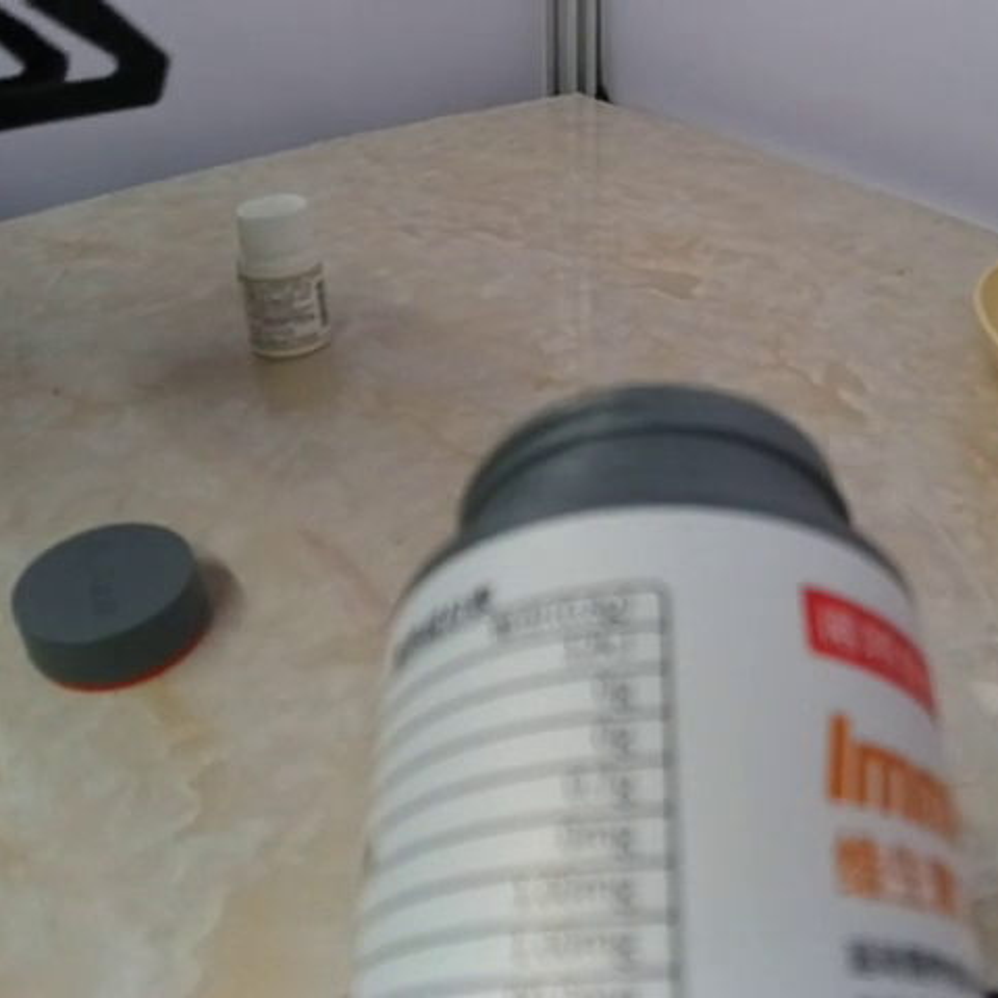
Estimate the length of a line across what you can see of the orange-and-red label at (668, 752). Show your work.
True size: about 4.5 cm
Opposite edges: (379, 752), (940, 752)
Apparent size = 940 - 379 = 561 px
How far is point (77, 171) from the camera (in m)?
0.615
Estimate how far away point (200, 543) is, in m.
0.307
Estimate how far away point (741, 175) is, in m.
0.619
